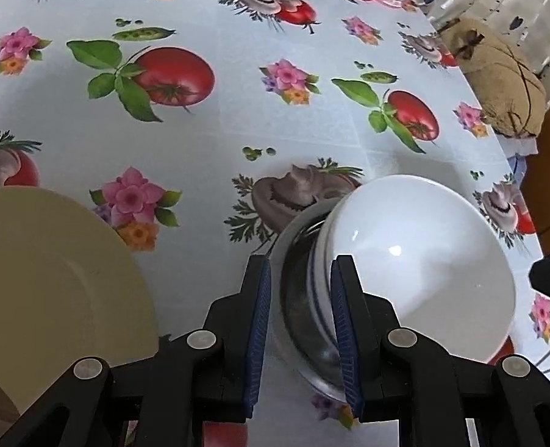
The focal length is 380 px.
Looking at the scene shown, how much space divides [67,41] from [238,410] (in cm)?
30.6

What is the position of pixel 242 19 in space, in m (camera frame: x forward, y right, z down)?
(0.335, -0.035, -0.201)

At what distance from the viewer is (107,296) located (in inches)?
6.77

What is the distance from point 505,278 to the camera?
0.562ft

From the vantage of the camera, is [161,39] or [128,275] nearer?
[128,275]

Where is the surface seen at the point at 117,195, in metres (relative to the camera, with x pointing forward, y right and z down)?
(0.221, -0.099, -0.015)

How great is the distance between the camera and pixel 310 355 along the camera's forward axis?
0.588ft

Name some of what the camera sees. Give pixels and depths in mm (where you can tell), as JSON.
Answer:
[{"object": "table", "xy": [239, 105], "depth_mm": 285}, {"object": "glossy white ceramic bowl", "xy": [422, 269], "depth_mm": 189}, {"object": "shiny steel bowl", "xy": [300, 312]}]

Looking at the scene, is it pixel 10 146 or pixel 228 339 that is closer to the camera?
pixel 228 339

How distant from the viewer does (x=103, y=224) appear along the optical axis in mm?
181

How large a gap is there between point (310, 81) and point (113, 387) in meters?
0.315

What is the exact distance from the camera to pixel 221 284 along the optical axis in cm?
22.3

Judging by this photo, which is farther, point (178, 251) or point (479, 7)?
point (479, 7)

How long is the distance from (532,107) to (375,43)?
46.2cm

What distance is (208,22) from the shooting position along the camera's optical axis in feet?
1.035

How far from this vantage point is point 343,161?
300mm

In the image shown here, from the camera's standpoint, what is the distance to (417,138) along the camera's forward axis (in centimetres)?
34.9

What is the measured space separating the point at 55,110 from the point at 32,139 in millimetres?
29
